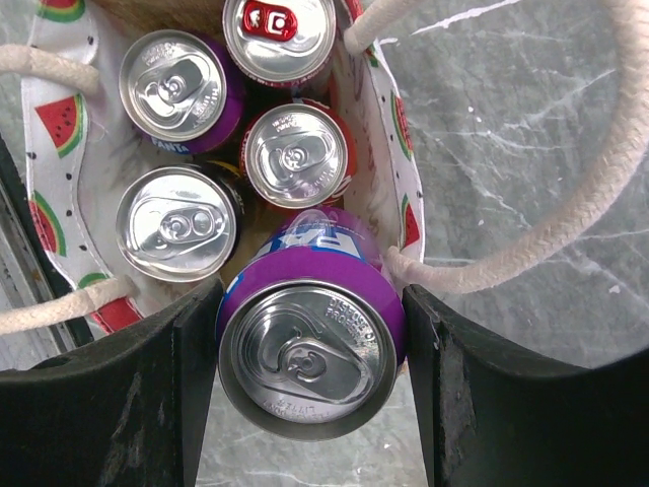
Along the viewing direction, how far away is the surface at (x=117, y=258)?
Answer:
21.0 centimetres
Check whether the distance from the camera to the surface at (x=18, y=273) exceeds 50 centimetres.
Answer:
No
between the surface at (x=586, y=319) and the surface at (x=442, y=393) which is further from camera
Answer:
The surface at (x=586, y=319)
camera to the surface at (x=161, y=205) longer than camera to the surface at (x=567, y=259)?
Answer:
No
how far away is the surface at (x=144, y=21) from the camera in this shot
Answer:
19.9 centimetres
